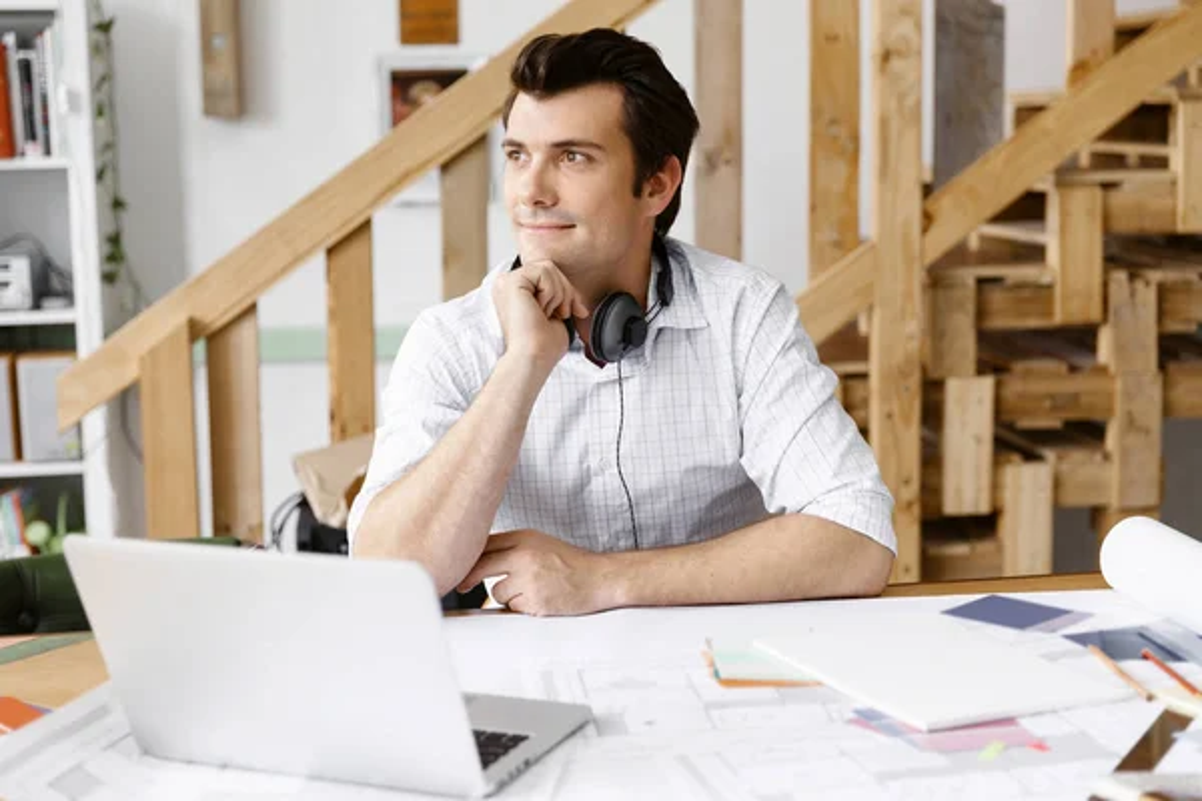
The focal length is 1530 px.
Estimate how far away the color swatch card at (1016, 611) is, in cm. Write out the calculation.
Endpoints: (943, 611), (1091, 615)
Actual size ≈ 14.8 cm
Apparent size = √((1091 − 943)² + (615 − 611)²) = 148 px
Distance from the camera = focal length × actual size ÷ apparent size = 1530 × 14.8 ÷ 148 = 153.0 cm
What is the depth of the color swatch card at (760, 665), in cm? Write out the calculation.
Endpoints: (710, 674), (819, 683)
Actual size ≈ 9.7 cm
Apparent size = √((819 − 710)² + (683 − 674)²) = 109 px
Distance from the camera = focal length × actual size ÷ apparent size = 1530 × 9.7 ÷ 109 = 136.2 cm
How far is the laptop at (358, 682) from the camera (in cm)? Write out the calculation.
Endpoints: (96, 642), (590, 709)
Actual size ≈ 35.8 cm
Apparent size = √((590 − 96)² + (709 − 642)²) = 499 px
Distance from the camera = focal length × actual size ÷ apparent size = 1530 × 35.8 ÷ 499 = 109.8 cm
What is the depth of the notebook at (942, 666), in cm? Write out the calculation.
Endpoints: (756, 642), (1129, 694)
Actual size ≈ 32.9 cm
Apparent size = √((1129 − 756)² + (694 − 642)²) = 377 px
Distance from the camera = focal length × actual size ÷ apparent size = 1530 × 32.9 ÷ 377 = 133.5 cm
